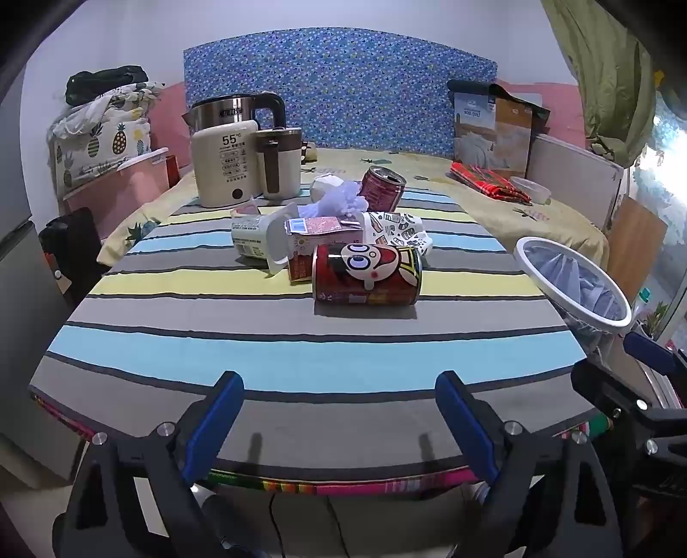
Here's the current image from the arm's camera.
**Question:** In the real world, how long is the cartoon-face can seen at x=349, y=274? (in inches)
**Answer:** 3.2

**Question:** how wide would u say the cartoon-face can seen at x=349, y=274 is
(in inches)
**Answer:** 1.8

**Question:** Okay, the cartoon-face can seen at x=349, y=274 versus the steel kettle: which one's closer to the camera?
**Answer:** cartoon-face can

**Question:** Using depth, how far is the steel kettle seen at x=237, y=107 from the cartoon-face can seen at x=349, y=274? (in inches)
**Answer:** 15.9

